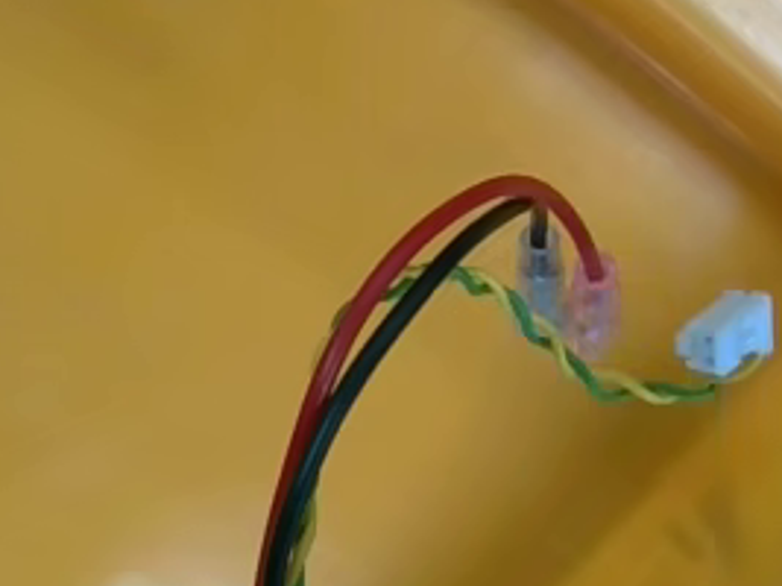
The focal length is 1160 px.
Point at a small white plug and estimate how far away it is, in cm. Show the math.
Pixel: (733, 329)
Opposite edges: (680, 358), (772, 312)
Span in the image = √((772 − 680)² + (358 − 312)²) = 103 px
True span ≈ 2.3 cm
Depth = focal length × true span ÷ span in the image = 1160 × 2.3 ÷ 103 = 25.9 cm
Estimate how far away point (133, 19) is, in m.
0.233
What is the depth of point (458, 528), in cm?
27.8
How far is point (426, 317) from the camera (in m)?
0.259
